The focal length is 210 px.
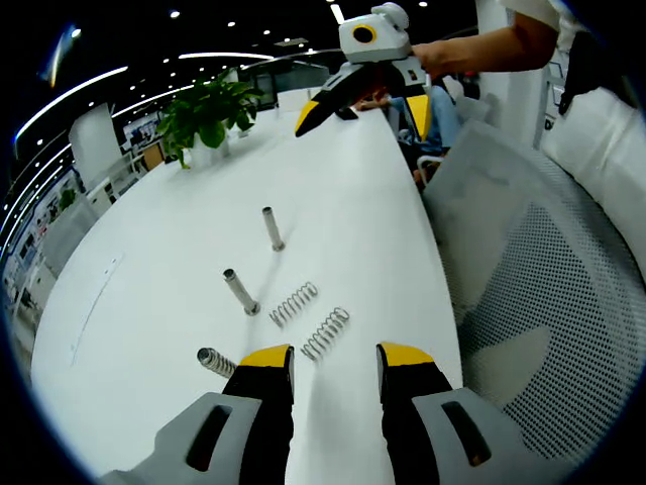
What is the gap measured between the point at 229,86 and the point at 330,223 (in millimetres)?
541

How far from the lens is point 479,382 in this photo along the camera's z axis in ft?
0.47

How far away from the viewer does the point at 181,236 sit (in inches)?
12.14

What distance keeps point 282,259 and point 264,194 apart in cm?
17.7

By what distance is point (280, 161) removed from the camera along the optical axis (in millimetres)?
496

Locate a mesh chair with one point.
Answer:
(535, 293)

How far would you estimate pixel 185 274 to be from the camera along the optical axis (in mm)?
244

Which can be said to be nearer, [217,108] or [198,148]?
[217,108]

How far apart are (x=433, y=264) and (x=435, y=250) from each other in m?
0.03

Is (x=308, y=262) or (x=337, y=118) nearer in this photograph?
(x=308, y=262)

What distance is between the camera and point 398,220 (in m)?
0.29

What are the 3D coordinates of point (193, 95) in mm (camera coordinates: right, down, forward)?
(-395, -432, 398)

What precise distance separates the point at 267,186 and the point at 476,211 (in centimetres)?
36.4

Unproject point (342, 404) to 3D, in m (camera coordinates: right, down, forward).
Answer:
(0.009, 0.124, 0.134)

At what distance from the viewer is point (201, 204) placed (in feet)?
1.25

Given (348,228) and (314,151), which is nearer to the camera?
(348,228)

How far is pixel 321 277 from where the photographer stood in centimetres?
22.8

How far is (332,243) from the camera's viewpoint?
26.5 cm
